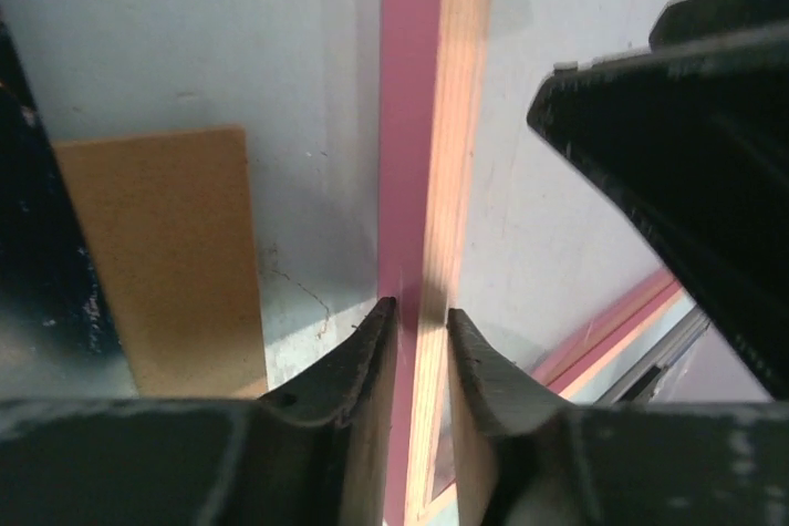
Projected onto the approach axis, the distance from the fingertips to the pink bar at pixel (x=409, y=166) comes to 2 centimeters.
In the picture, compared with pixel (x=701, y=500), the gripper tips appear higher.
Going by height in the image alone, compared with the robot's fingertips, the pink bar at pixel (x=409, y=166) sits higher.
